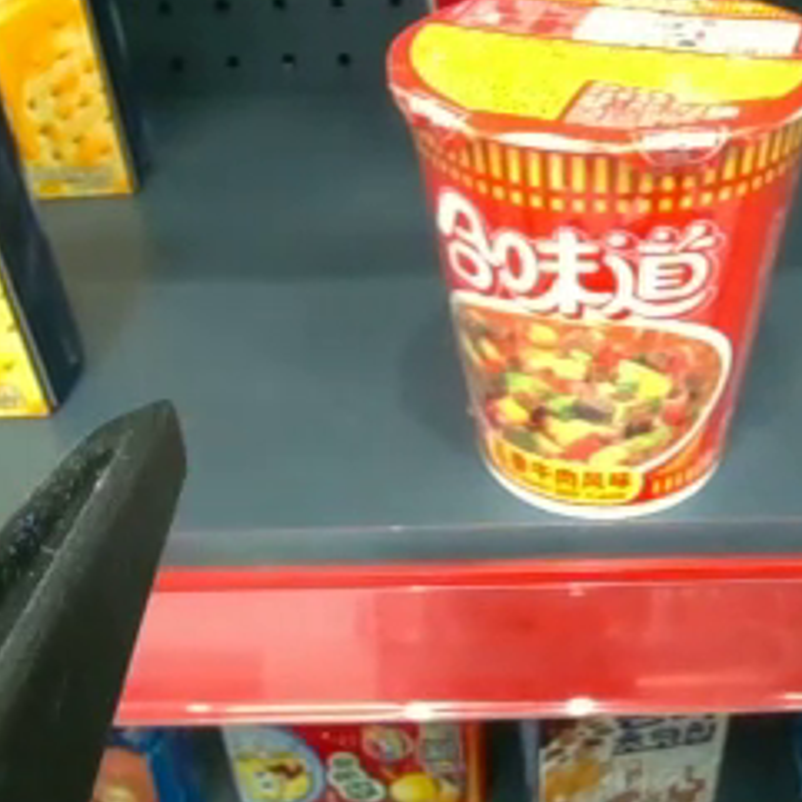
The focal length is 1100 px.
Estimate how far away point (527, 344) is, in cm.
22.3
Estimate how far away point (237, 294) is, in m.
0.332
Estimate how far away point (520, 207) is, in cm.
19.9
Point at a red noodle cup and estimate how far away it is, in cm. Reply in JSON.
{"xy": [610, 98], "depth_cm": 19.9}
